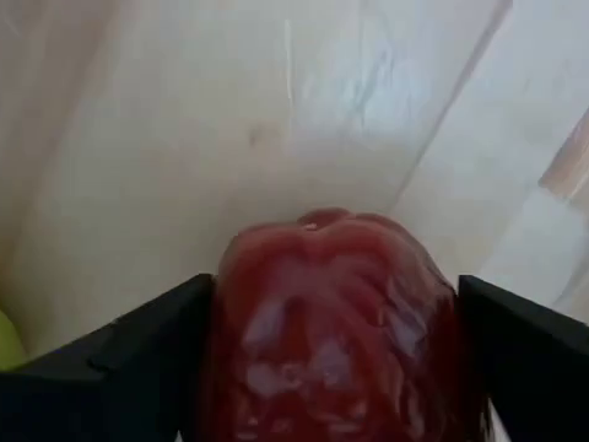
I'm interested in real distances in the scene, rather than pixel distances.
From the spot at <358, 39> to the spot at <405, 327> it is 8.0cm.
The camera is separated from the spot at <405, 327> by 7.8cm.
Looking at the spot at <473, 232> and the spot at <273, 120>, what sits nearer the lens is the spot at <273, 120>.
